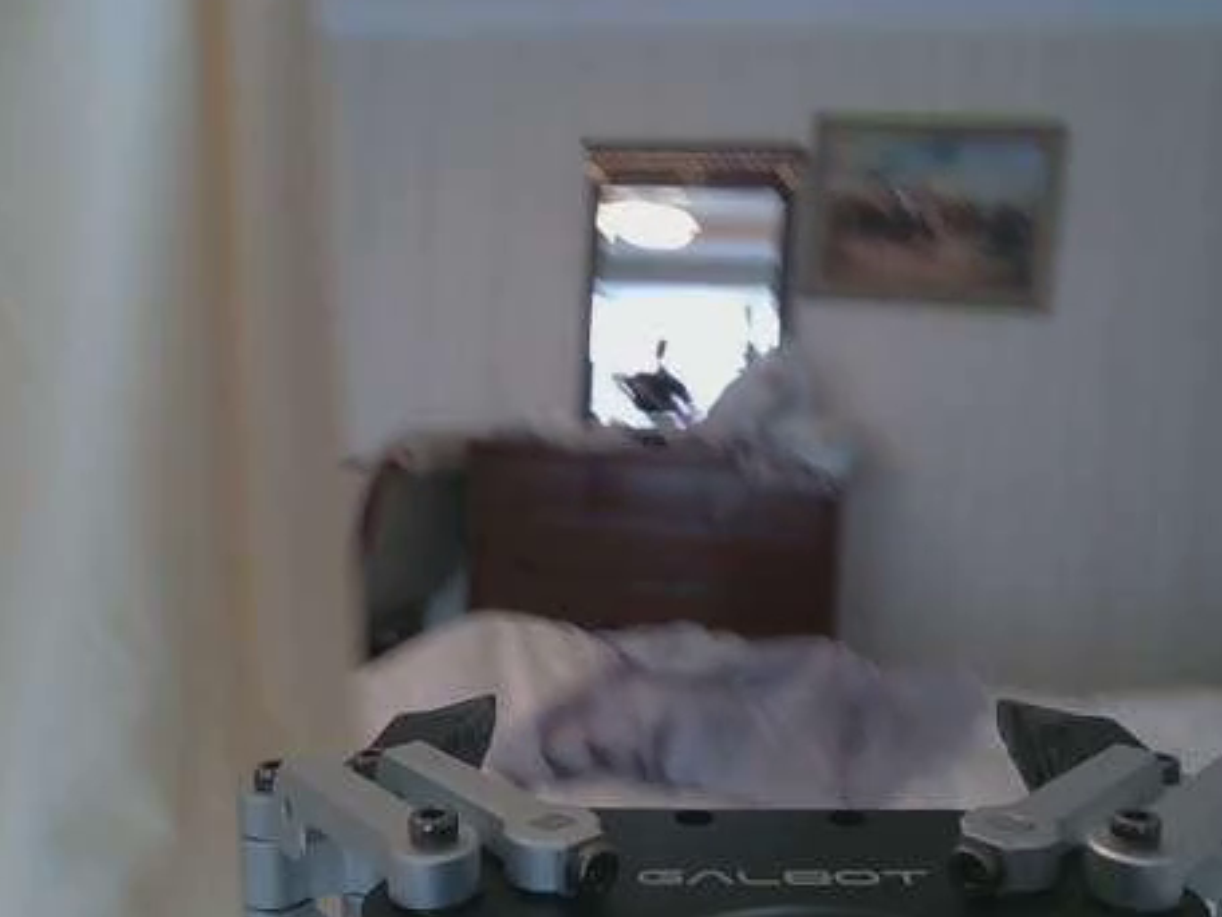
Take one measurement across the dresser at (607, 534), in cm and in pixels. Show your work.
Real size ~ 112.3 cm
Edges: (470, 525), (837, 549)
Size in pixels = sqrt((837 - 470)**2 + (549 - 525)**2) = 368 px
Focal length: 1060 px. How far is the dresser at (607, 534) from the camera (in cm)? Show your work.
Depth = focal length * real size / size in pixels = 1060 * 112.3 / 368 = 323.5 cm
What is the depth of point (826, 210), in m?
3.502
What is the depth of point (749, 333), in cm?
355.0
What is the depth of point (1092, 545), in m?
3.412
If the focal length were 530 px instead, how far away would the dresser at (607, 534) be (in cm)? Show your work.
Depth = focal length * real size / size in pixels = 530 * 112.3 / 368 = 161.7 cm
